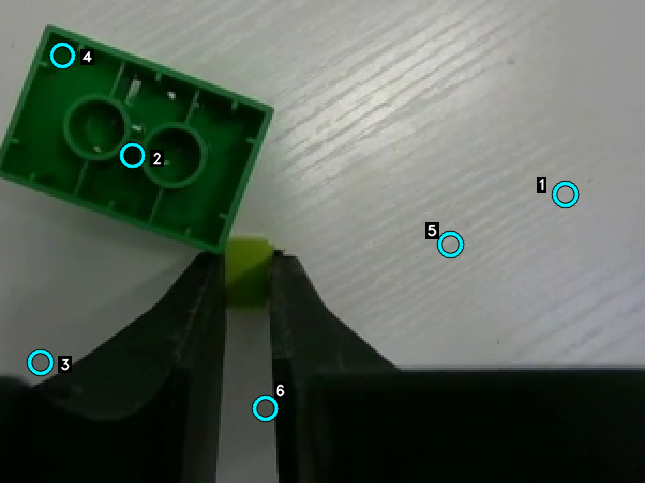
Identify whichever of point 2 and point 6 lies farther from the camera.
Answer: point 6
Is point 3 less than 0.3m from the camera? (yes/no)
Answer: Yes
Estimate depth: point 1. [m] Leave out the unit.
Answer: 0.160
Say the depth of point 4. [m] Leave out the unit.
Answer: 0.120
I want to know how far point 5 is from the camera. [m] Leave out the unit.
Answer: 0.157
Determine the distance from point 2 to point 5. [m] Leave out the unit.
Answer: 0.076
